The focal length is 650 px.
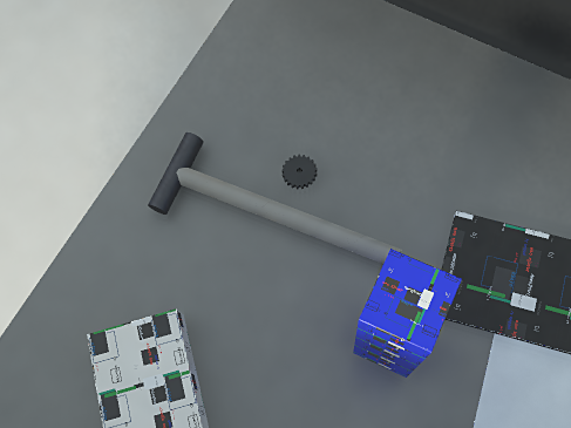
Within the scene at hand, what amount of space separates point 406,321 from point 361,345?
0.442 feet

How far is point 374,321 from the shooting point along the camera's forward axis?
0.566 m

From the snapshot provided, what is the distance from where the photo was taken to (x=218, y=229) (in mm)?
837

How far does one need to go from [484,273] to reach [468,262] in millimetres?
24

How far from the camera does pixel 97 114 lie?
5.739 ft

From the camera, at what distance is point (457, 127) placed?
2.821 feet

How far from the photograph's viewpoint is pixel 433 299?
0.568 metres

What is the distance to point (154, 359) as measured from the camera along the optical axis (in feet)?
2.449

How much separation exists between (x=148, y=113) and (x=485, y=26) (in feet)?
3.453

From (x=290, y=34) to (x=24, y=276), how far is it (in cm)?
102.9

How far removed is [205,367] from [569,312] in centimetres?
43.6

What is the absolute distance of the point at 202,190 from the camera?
0.836 meters

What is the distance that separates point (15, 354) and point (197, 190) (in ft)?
0.994

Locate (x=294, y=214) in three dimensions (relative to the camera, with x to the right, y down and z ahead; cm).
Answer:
(1.2, 0.0, 80.9)

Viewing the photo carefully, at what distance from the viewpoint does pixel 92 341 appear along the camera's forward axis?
75.9cm

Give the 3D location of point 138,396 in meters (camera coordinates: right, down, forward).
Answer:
(-0.167, 0.208, 0.733)

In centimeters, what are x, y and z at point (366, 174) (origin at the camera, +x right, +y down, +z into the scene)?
(10.6, -5.2, 84.7)

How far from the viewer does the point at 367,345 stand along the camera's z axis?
2.200 feet
